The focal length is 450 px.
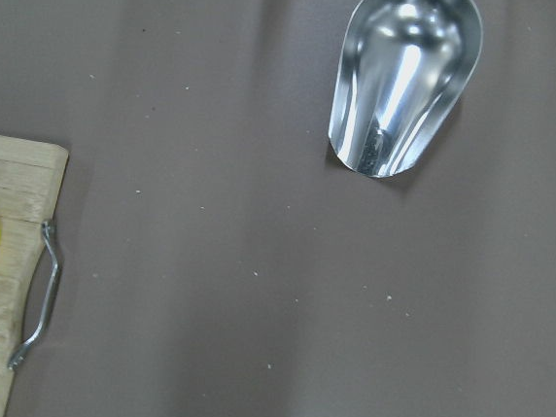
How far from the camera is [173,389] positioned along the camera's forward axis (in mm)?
342

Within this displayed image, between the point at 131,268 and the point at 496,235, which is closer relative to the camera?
the point at 496,235

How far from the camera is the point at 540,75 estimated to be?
35.5 cm

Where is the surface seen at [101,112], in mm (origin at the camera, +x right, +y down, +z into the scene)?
(-150, -82, 385)

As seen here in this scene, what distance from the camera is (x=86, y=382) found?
13.72 inches

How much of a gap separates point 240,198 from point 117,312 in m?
0.132

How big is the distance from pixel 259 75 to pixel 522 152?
21.9 cm

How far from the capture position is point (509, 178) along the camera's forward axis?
34.4cm

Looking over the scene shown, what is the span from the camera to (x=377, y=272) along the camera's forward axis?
34.2 cm

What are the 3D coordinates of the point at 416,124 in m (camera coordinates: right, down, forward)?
(0.104, -0.063, 0.336)

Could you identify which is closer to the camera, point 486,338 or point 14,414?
point 486,338

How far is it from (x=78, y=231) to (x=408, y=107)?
0.280 m

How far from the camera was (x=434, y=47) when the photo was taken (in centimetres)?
34.2

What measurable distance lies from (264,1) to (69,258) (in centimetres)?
27.0

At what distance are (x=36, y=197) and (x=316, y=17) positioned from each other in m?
0.273

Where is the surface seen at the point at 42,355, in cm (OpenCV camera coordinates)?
(-18.6, 11.6, 35.5)

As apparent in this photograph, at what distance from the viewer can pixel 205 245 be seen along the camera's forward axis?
0.357m

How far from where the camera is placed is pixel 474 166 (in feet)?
1.141

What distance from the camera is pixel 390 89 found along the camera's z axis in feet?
1.123

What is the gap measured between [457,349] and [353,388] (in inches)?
3.21
